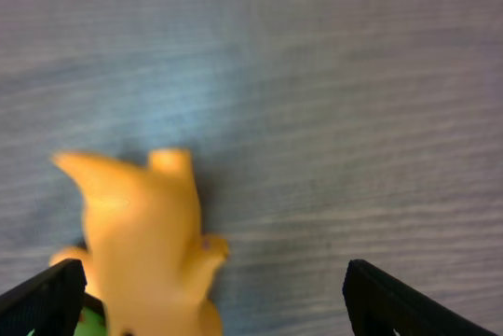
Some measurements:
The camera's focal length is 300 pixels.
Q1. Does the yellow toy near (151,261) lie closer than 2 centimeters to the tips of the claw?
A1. no

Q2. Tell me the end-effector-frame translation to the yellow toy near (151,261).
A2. left 2.7 centimeters, down 2.7 centimeters, forward 3.7 centimeters

